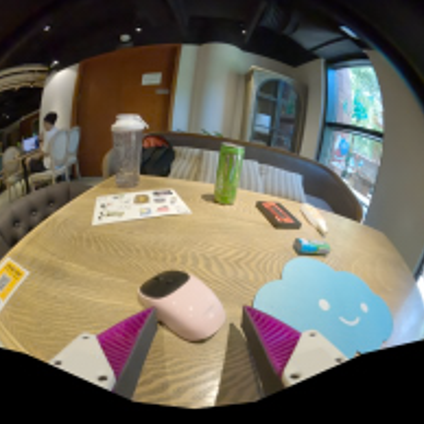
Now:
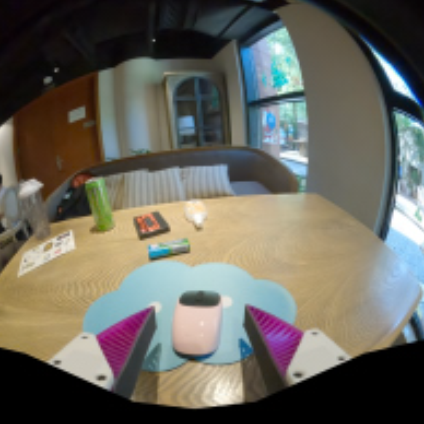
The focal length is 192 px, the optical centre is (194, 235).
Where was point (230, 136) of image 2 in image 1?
[300, 147]
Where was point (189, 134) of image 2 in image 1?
[262, 132]
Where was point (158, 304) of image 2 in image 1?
[326, 301]
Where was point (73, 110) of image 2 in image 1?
[148, 73]
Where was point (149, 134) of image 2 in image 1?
[222, 120]
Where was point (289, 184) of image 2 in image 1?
[355, 213]
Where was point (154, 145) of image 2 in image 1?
[225, 131]
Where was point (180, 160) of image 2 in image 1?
[259, 156]
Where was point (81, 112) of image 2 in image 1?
[157, 78]
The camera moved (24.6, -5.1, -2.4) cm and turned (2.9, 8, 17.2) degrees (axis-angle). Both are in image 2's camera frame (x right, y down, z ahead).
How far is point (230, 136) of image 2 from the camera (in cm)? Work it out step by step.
Same point in image 1: (300, 147)
Lens distortion: too large to triangulate
Estimated depth ≈ 249.1 cm
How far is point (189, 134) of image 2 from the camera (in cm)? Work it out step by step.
Same point in image 1: (262, 132)
Lens distortion: too large to triangulate
Estimated depth ≈ 234.0 cm
